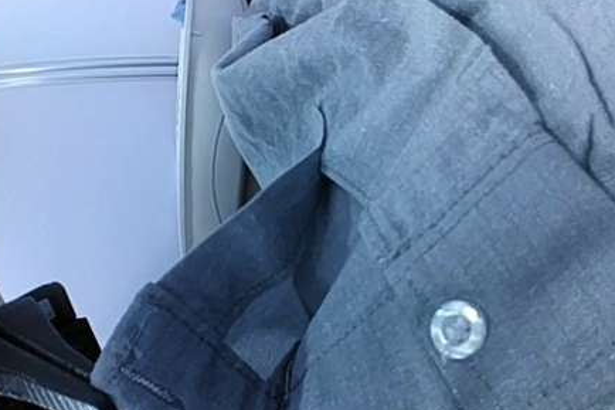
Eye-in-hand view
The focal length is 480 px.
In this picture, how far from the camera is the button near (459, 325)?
9.8 centimetres

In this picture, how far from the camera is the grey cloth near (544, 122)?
9.8 centimetres

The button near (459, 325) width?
1.2 centimetres

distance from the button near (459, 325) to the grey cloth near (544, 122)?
4.8 centimetres

